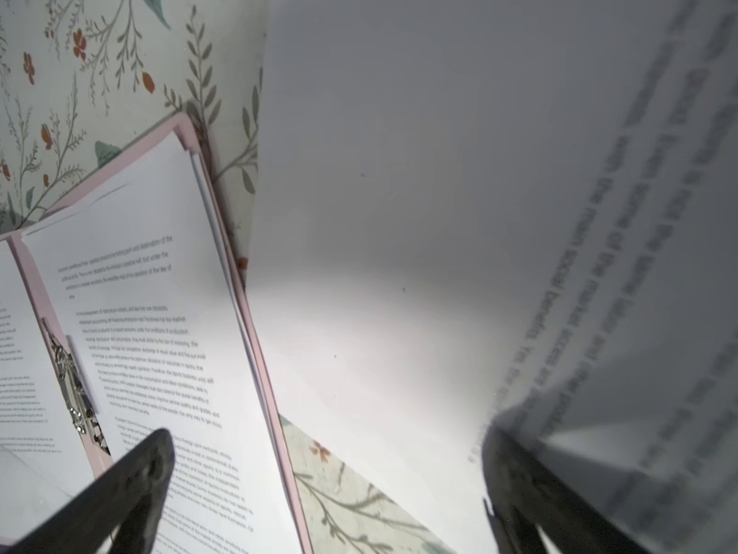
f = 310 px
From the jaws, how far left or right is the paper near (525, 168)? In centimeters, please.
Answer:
right: 4.8 cm
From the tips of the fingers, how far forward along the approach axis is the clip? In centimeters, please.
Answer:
12.4 cm
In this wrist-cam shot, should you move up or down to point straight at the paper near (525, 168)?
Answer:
up
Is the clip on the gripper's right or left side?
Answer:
left
